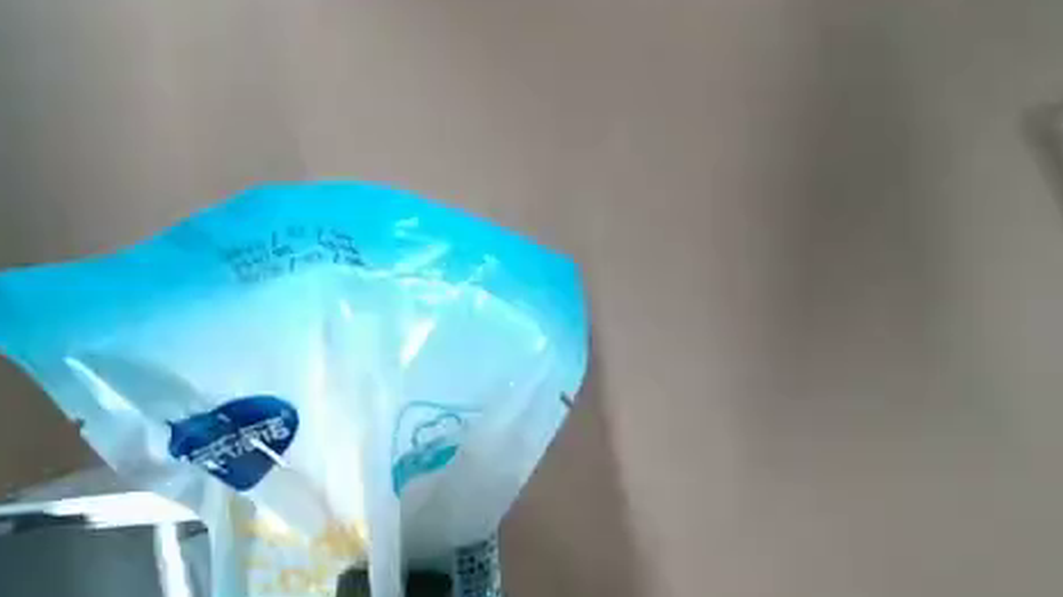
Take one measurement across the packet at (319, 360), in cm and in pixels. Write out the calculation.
Actual size ≈ 7.3 cm
Edge pixels: (142, 486), (504, 229)
Size in pixels = √((504 - 142)² + (486 - 229)²) = 444 px
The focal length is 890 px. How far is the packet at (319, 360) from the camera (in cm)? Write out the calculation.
Depth = focal length × actual size / size in pixels = 890 × 7.3 / 444 = 14.6 cm
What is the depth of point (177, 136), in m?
0.411
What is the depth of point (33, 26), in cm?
43.1
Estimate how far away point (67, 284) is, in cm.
14.5
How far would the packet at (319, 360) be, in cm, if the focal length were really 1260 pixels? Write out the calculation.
Depth = focal length × actual size / size in pixels = 1260 × 7.3 / 444 = 20.7 cm
